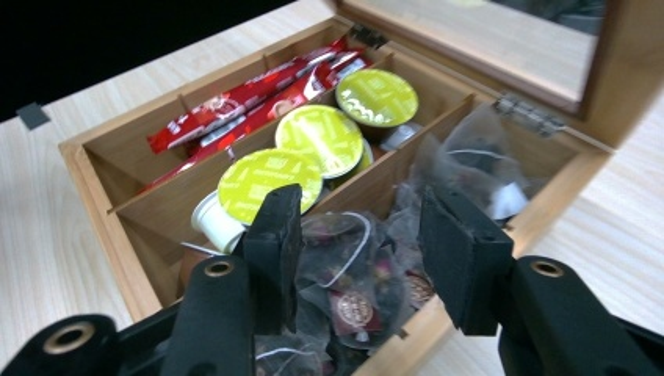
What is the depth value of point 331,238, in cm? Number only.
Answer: 15.4
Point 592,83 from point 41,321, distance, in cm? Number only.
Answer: 33.4
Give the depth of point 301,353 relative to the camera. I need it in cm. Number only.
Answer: 12.9
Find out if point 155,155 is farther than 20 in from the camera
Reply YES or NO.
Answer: NO
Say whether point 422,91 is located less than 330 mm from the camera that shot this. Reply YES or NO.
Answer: YES
